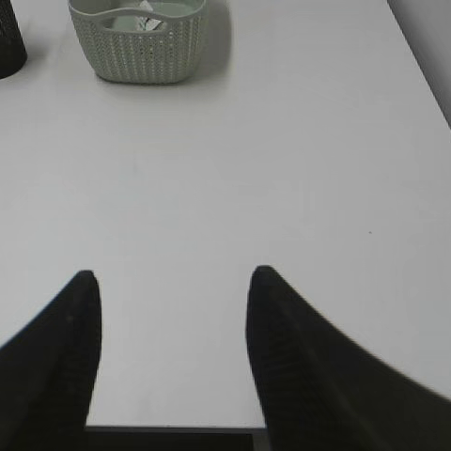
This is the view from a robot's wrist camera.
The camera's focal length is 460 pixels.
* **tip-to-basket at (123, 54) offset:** Left 2 inches, up 1 inch, forward 16 inches
